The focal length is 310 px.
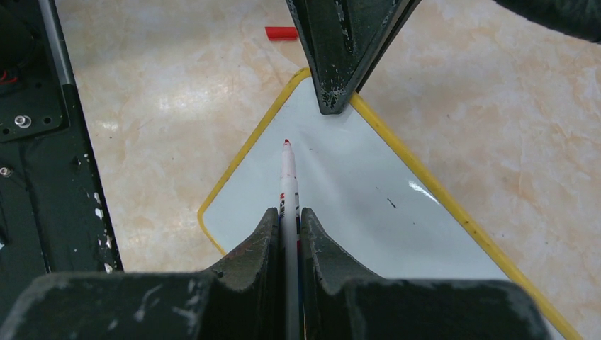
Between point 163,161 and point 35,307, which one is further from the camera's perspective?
point 163,161

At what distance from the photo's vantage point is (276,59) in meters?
0.356

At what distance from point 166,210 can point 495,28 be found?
0.453m

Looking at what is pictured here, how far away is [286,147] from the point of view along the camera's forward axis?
180 millimetres

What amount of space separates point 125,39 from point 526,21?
0.493 m

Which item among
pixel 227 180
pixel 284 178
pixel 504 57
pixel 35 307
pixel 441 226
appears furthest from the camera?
pixel 504 57

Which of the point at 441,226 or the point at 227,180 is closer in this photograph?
the point at 441,226

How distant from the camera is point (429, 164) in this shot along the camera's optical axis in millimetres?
356

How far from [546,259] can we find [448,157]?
164 mm

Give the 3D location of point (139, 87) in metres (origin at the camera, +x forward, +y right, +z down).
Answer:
(0.339, -0.180, -0.094)

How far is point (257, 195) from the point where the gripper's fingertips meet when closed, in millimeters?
95

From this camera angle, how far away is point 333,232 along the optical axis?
219mm

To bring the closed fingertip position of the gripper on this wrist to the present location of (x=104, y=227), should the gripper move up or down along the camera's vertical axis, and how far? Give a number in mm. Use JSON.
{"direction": "down", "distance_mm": 37}

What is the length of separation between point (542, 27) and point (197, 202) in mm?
480

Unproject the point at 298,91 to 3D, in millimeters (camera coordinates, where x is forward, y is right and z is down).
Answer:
(185, -1, -49)

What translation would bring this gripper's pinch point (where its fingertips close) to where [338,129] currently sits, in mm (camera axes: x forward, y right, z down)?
(32, 26, -46)

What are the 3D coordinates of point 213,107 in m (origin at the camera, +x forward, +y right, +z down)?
(0.343, -0.097, -0.073)

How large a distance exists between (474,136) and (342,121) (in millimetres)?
262

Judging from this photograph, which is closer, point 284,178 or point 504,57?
point 284,178

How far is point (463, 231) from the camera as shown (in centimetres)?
17.2

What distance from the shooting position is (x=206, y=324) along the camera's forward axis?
1.19 inches

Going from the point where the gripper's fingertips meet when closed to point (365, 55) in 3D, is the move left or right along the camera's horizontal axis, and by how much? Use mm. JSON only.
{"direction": "right", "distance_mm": 35}

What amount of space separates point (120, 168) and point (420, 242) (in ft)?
0.999

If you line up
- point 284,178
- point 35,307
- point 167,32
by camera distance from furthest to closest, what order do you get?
1. point 167,32
2. point 284,178
3. point 35,307

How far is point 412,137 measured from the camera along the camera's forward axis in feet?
1.174

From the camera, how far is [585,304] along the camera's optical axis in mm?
350

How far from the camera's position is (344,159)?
0.190 meters
